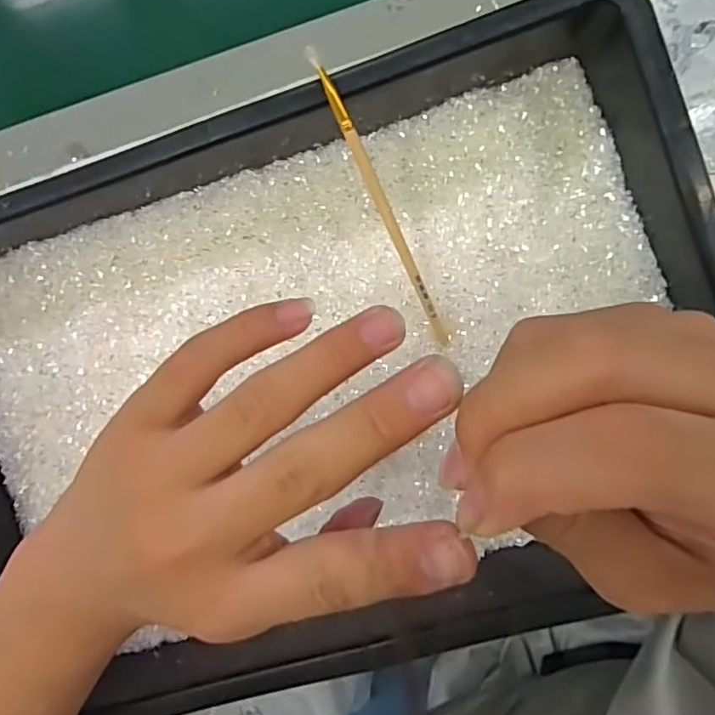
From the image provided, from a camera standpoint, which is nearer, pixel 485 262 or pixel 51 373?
pixel 485 262

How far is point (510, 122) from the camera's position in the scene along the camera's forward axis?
292mm

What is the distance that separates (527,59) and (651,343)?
0.225 metres

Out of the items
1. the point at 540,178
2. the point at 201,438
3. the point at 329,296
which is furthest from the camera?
the point at 329,296

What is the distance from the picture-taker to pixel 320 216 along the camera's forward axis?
0.314m

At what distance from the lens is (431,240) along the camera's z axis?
309 mm

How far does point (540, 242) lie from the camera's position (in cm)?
30.2

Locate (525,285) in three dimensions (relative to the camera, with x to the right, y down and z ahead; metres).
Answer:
(0.091, -0.041, 0.305)

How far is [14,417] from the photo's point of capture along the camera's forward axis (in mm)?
344

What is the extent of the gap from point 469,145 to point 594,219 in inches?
3.04

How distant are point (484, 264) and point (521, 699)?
0.278 m

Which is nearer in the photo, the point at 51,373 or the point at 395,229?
the point at 395,229

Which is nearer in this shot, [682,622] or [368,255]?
[368,255]

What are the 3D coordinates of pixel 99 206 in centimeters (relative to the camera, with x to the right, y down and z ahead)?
(-14.6, -8.7, 31.4)

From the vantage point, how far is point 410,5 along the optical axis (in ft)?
1.082

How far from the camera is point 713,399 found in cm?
12.8

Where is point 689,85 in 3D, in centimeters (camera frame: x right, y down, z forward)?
(18.5, -15.3, 30.3)

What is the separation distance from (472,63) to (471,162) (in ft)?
0.168

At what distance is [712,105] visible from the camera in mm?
298

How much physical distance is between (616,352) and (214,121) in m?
0.211

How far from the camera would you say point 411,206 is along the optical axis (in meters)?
0.310

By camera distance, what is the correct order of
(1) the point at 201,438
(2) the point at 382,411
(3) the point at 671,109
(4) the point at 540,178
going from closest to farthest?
(2) the point at 382,411, (1) the point at 201,438, (3) the point at 671,109, (4) the point at 540,178

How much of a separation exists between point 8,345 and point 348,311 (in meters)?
0.207
